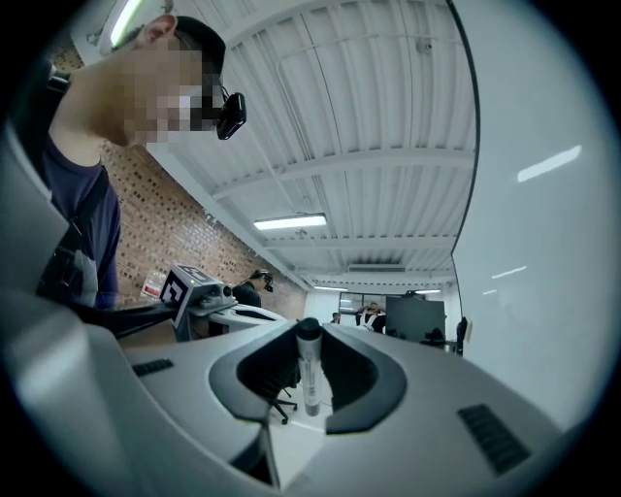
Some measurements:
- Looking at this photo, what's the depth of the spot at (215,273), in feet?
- 7.6 ft
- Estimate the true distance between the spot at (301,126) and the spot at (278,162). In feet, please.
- 1.8 ft
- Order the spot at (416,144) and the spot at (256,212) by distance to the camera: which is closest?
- the spot at (416,144)
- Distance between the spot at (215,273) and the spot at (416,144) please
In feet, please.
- 11.1 ft
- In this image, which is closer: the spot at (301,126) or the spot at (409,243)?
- the spot at (301,126)
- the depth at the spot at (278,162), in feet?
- 5.7 ft
